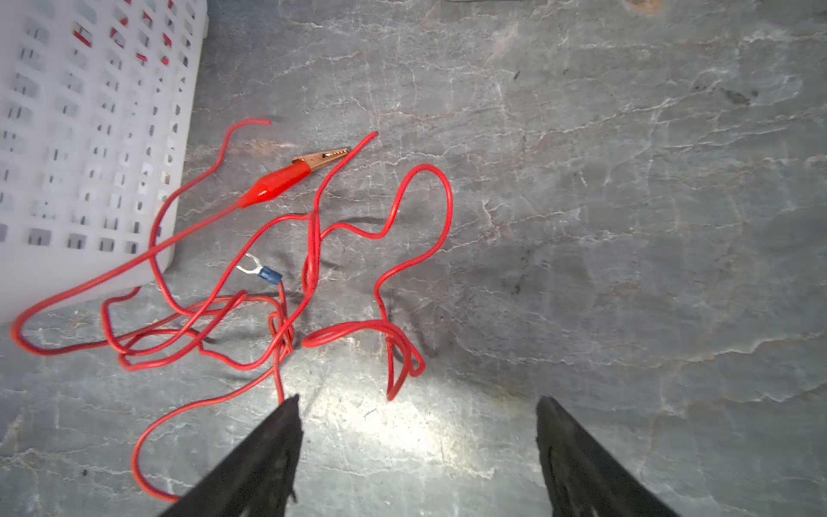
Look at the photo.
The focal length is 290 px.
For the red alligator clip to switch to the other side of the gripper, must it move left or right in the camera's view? Right
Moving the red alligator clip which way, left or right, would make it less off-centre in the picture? Right
